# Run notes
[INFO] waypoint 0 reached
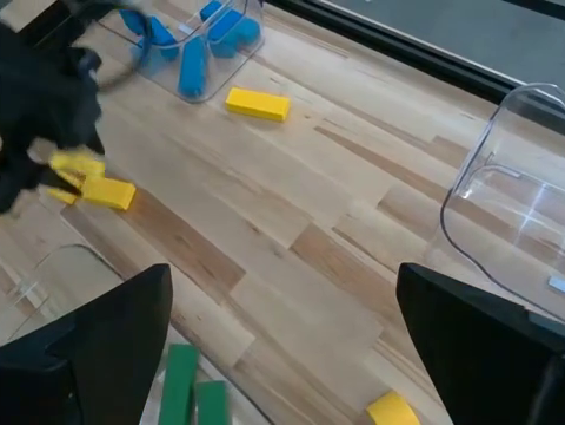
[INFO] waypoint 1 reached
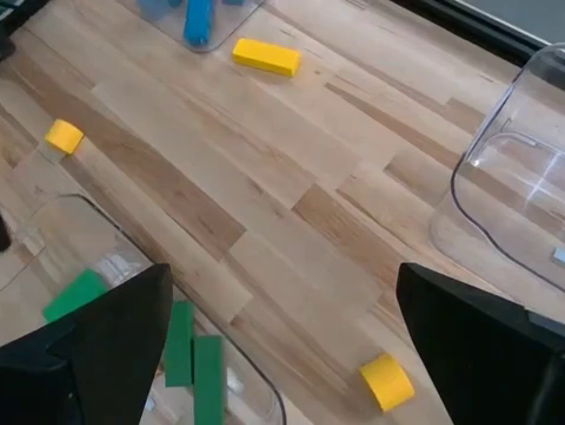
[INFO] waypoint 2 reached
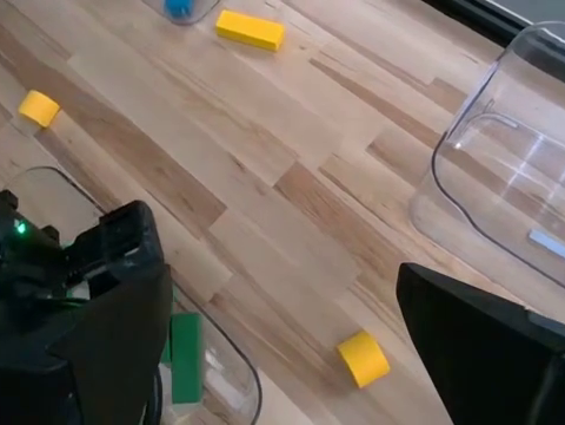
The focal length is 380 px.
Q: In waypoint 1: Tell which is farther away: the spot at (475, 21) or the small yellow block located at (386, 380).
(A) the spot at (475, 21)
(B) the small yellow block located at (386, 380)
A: A
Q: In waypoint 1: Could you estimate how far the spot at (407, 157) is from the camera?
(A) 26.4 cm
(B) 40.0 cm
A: B
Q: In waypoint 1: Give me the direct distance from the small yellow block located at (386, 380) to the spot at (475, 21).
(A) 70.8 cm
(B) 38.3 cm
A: B
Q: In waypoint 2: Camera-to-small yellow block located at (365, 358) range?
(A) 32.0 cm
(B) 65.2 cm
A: A
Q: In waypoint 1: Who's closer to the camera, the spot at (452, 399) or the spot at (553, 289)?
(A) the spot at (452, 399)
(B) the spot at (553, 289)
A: A
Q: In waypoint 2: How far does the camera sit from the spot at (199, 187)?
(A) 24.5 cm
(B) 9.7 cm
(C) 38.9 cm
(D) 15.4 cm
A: C
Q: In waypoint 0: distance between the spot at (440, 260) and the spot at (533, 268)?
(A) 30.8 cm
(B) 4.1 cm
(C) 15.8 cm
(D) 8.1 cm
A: D
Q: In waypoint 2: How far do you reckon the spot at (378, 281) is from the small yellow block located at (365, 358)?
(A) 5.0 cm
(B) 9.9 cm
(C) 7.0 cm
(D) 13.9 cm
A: C
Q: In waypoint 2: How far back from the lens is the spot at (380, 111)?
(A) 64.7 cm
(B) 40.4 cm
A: B
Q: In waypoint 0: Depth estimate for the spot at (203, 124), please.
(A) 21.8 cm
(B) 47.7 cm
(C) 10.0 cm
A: B
